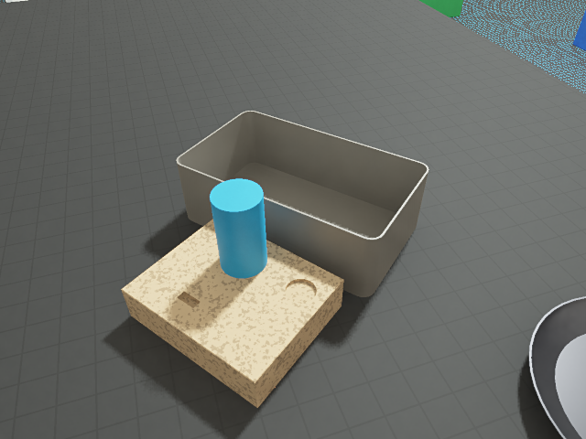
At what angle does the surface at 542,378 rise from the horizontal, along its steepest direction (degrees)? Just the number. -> 35
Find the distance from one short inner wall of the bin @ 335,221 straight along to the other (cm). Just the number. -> 20.0
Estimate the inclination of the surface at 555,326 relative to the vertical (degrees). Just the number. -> 53
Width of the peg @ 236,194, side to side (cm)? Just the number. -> 3.8
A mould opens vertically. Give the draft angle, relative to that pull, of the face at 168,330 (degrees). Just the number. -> 0
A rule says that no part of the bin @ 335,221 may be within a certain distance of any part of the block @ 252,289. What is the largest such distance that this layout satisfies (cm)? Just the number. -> 0.7
